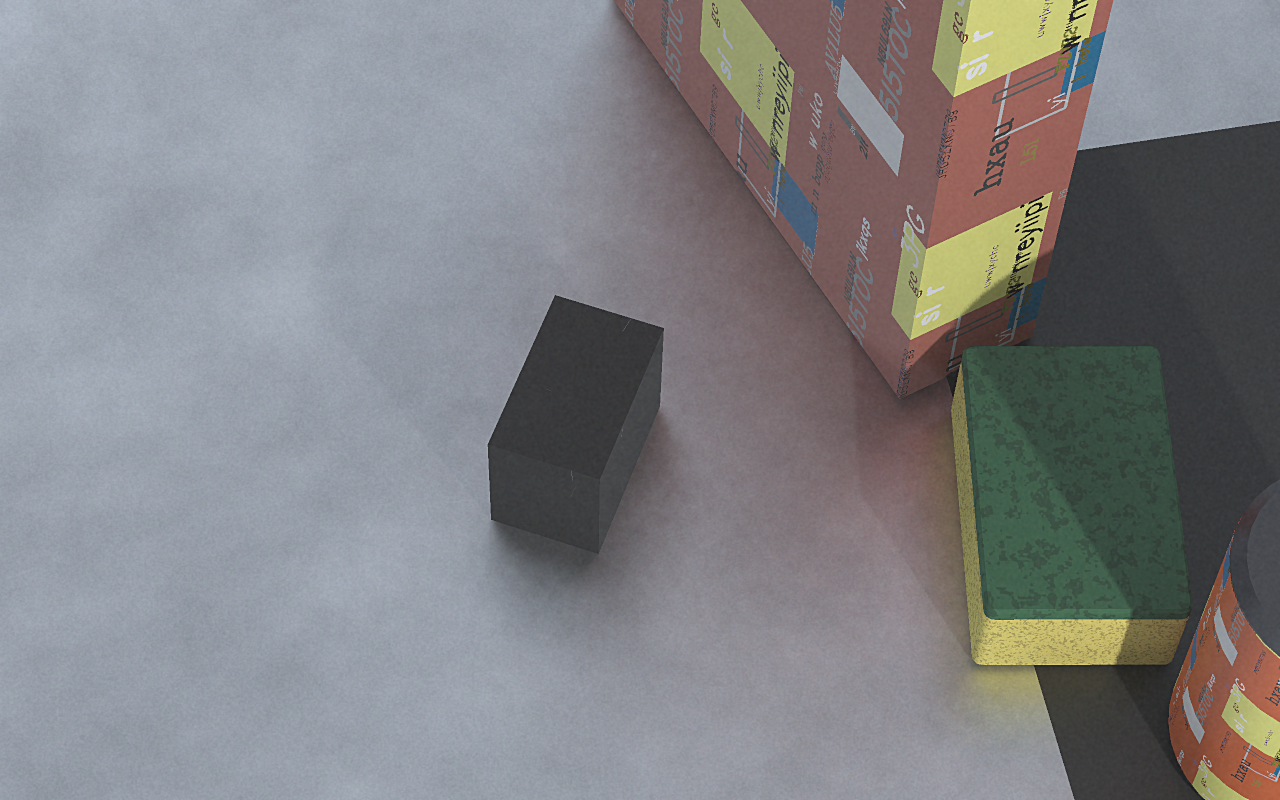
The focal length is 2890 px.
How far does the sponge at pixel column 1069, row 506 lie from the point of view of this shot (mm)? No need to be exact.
918
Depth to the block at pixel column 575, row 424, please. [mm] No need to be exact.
919
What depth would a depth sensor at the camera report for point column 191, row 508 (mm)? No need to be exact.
954
